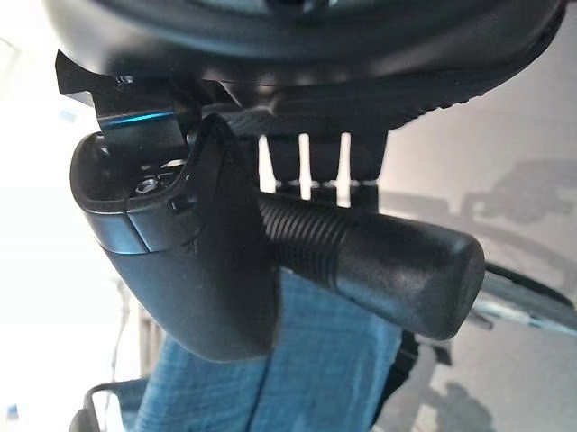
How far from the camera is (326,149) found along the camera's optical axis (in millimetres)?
111

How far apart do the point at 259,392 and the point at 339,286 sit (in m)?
0.161

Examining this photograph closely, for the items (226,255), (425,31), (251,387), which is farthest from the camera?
(251,387)

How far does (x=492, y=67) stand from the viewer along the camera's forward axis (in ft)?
0.190

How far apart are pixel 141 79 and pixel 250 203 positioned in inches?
1.40

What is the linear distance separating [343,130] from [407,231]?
0.120ft

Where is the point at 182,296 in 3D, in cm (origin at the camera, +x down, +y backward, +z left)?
(1.8, -6.7, 2.6)

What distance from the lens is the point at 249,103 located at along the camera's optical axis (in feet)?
0.203

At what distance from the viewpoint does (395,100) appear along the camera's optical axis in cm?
6.2

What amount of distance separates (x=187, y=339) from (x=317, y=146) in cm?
8.3

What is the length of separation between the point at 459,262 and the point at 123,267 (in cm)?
8.3

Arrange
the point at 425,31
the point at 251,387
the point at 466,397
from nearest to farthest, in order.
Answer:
the point at 425,31, the point at 251,387, the point at 466,397

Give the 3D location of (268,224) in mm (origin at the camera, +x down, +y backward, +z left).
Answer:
(0, -102, 7)

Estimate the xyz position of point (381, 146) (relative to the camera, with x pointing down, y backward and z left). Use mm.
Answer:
(-32, -111, -39)

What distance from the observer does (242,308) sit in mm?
77

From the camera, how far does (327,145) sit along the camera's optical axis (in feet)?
0.359

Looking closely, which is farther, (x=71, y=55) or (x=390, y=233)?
(x=390, y=233)

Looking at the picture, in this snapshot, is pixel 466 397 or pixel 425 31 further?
pixel 466 397

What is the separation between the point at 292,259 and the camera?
0.096 m

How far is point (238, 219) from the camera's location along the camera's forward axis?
0.069 m

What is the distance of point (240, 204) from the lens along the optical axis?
0.229 feet

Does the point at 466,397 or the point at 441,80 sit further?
the point at 466,397

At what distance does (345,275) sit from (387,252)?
0.015m
